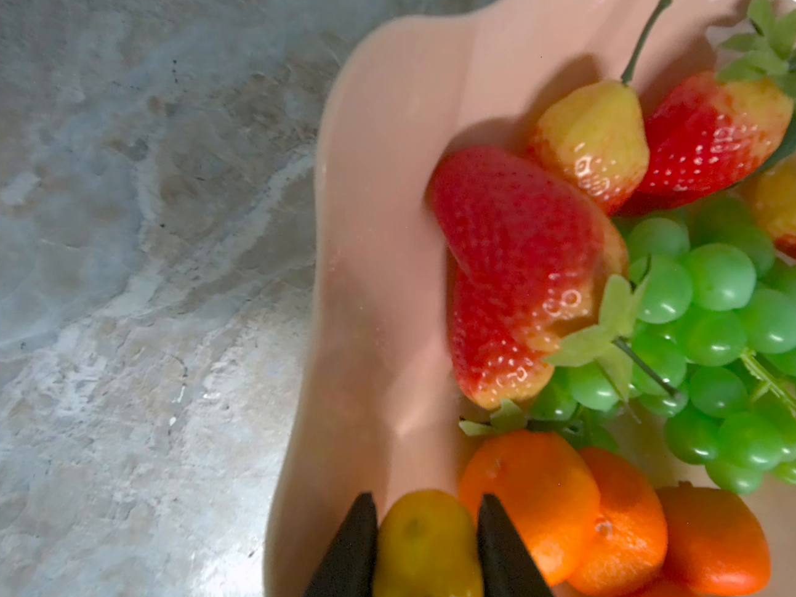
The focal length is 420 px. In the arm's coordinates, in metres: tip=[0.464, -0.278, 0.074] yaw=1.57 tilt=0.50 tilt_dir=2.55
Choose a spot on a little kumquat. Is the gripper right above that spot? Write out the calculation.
Little kumquat: pixel (428, 562)
Spot straight below the gripper: (422, 516)
Error right in the image: about -0.004 m
Error up in the image: about 0.003 m
Image right, in the arm's axes = (cos(yaw), sin(yaw)) = (cos(1.57), sin(1.57)) = (0.001, 1.000)
Image up, in the arm's axes = (-sin(yaw), cos(yaw)) = (-1.000, 0.001)
Move = error right * image right + error up * image up = -0.004 * (0.001, 1.000) + 0.003 * (-1.000, 0.001) = (-0.003, -0.004) m
New position = tip + move = (0.464, -0.278) + (-0.003, -0.004) = (0.461, -0.282) m
Length of the move = sqrt((-0.003)^2 + (-0.004)^2) = 0.005 m
Lined up (within 0.02 m)? 0.005 < 0.02, so yes
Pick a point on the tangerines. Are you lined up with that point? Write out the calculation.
Tangerines: pixel (531, 497)
Spot straight below the gripper: (422, 516)
Error right in the image: about 0.035 m
Error up in the image: about -0.007 m, ignoring height (the point only appears above the landing spot because of the viewpoint)
Image right, in the arm's axes = (cos(yaw), sin(yaw)) = (cos(1.57), sin(1.57)) = (0.001, 1.000)
Image up, in the arm's axes = (-sin(yaw), cos(yaw)) = (-1.000, 0.001)
Move = error right * image right + error up * image up = 0.035 * (0.001, 1.000) + (-0.007) * (-1.000, 0.001) = (0.007, 0.035) m
New position = tip + move = (0.464, -0.278) + (0.007, 0.035) = (0.471, -0.243) m
Length of the move = sqrt(0.007^2 + 0.035^2) = 0.036 m
Lined up (within 0.02 m)? 0.036 >= 0.02, so no
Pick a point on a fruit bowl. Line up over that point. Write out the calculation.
Fruit bowl: pixel (375, 217)
Spot straight below the gripper: (422, 516)
Error right in the image: about -0.008 m
Error up in the image: about 0.064 m
Image right, in the arm's axes = (cos(yaw), sin(yaw)) = (cos(1.57), sin(1.57)) = (0.001, 1.000)
Image up, in the arm's axes = (-sin(yaw), cos(yaw)) = (-1.000, 0.001)
Move = error right * image right + error up * image up = -0.008 * (0.001, 1.000) + 0.064 * (-1.000, 0.001) = (-0.064, -0.008) m
New position = tip + move = (0.464, -0.278) + (-0.064, -0.008) = (0.400, -0.286) m
Length of the move = sqrt((-0.064)^2 + (-0.008)^2) = 0.064 m
Already lined up (within 0.02 m)? 0.064 >= 0.02, so no
